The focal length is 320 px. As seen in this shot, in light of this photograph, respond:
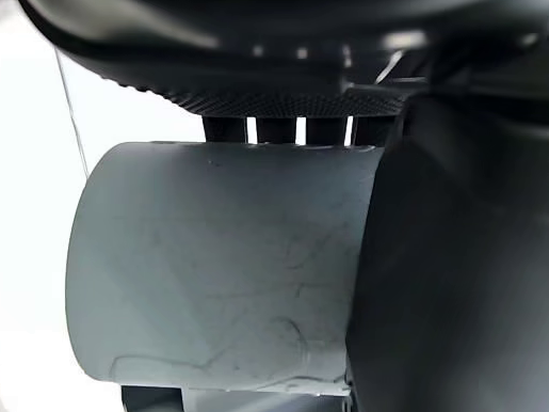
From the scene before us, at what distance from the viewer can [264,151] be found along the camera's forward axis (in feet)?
0.286

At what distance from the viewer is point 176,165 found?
0.086 m

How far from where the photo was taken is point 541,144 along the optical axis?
3.9cm

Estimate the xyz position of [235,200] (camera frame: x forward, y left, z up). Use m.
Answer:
(0.080, 0.010, 0.002)

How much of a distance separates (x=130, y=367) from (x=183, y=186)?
4.7cm

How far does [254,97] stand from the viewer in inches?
2.63

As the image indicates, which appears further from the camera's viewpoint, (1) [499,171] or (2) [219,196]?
(2) [219,196]

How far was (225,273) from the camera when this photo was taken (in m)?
0.076

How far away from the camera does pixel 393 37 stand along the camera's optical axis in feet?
0.154

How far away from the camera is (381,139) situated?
9.9 centimetres

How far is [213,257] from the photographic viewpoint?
3.05 inches

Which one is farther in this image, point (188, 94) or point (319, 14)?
point (188, 94)

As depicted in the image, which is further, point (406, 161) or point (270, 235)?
point (270, 235)

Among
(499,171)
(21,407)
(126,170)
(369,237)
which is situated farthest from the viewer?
(21,407)

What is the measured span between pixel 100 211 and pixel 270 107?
0.163 ft

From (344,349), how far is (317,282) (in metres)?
0.017

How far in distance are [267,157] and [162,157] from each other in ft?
0.093

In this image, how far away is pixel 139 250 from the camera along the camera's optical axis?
79 mm

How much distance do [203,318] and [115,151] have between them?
52 millimetres

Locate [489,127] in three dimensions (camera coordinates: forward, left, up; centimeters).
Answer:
(4.3, -3.0, 1.1)

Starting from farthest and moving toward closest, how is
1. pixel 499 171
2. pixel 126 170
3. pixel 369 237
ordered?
pixel 126 170
pixel 369 237
pixel 499 171

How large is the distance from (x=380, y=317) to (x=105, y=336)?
6.6 cm

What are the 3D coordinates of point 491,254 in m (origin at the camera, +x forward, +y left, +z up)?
(0.044, -0.031, -0.007)
